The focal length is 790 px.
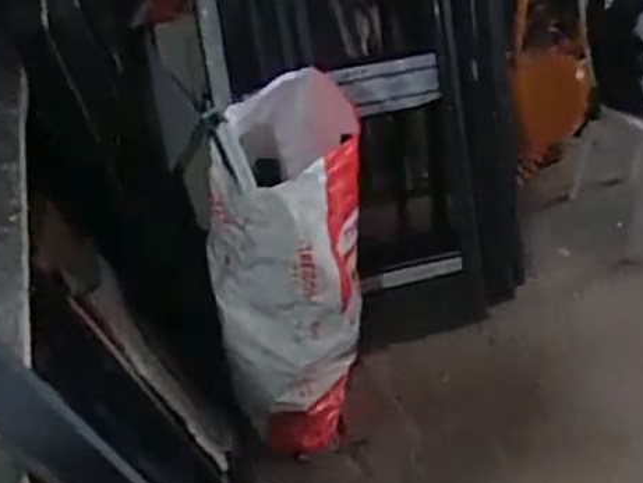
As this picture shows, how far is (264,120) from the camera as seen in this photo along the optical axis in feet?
5.140

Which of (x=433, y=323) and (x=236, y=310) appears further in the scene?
(x=433, y=323)

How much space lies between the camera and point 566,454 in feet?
6.140

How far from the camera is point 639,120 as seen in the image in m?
2.271

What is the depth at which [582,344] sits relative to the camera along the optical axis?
2068mm

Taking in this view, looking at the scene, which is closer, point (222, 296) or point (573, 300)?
point (222, 296)

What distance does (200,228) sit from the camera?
1.976 metres

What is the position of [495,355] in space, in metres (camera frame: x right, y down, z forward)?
(0.448, 0.293, 2.044)

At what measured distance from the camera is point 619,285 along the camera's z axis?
7.040 ft

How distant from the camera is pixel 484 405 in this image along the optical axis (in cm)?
194.1

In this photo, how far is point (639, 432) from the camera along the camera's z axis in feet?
6.317

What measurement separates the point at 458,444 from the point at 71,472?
1290 mm

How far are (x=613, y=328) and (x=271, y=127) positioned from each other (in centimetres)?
107.6

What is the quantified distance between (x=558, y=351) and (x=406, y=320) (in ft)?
1.430

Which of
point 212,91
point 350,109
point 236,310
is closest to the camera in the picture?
point 236,310

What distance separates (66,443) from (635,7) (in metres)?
1.896

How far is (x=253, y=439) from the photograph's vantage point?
177.4 cm

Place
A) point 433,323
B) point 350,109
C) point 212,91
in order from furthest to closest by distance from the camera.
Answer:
point 212,91 > point 433,323 > point 350,109

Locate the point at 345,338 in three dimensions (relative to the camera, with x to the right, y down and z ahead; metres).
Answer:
(0.050, 0.208, 1.687)

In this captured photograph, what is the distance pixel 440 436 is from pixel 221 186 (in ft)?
2.763

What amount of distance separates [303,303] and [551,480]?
2.448 feet

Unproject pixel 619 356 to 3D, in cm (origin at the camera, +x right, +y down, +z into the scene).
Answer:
(74.8, 28.9, 200.7)

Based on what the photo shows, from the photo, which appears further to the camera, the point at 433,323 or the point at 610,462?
the point at 433,323
